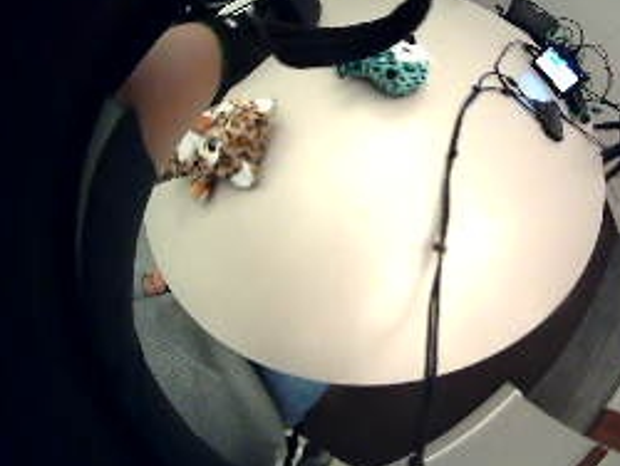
What's the camera depth reading for the surface at [566, 266]? Roughly is fine. Tell me briefly.
Answer: The camera is 4 inches from the surface at [566, 266].
Depth to the surface at [393, 140], please. Roughly is fine. Tell me briefly.
Answer: I'd estimate 8 inches.
Camera-to-surface at [276, 224] range? Roughly is fine. Tell me briefly.
Answer: Approximately 9 inches.
